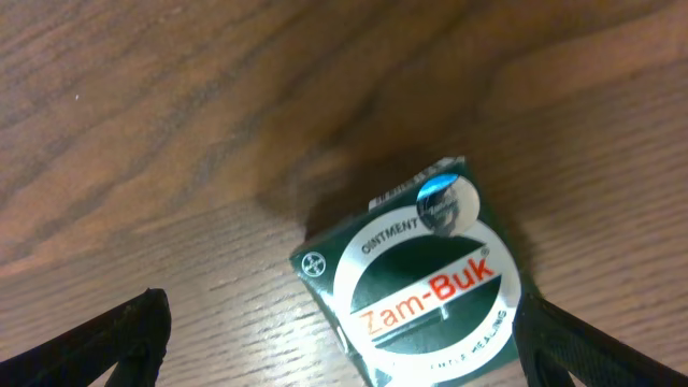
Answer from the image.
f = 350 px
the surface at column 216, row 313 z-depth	14.5 cm
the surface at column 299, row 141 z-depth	13.1 cm
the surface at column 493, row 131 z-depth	12.1 cm
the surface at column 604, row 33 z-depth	11.2 cm
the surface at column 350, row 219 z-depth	11.0 cm
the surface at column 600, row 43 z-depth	11.3 cm
